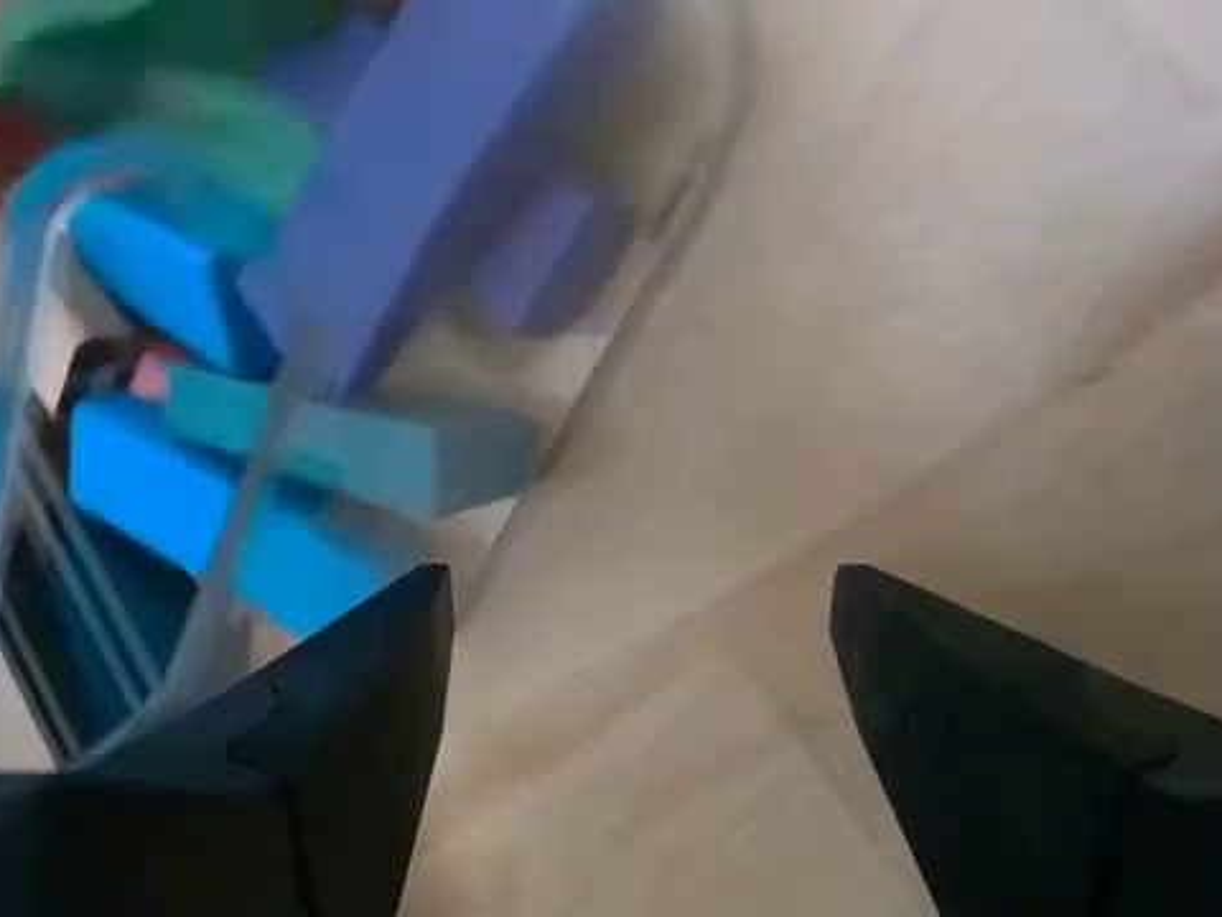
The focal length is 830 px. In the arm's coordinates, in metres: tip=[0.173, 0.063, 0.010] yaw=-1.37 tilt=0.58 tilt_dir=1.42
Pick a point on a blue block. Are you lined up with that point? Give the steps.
Blue block: pixel (469, 105)
Spot straight below the gripper: (716, 559)
Offset right in the image ~ -0.026 m
Offset up in the image ~ 0.067 m
Image right, in the arm's axes = (cos(yaw), sin(yaw)) = (cos(-1.37), sin(-1.37)) = (0.199, -0.980)
Image up, in the arm's axes = (-sin(yaw), cos(yaw)) = (0.980, 0.199)
Move = offset right * image right + offset up * image up = -0.026 * (0.199, -0.980) + 0.067 * (0.980, 0.199) = (0.060, 0.039) m
Goal = tip + move = (0.173, 0.063) + (0.060, 0.039) = (0.233, 0.102) m
Length of the move = sqrt(0.060**2 + 0.039**2) = 0.072 m
Lined up (within 0.02 m)? 0.072 >= 0.02, so no
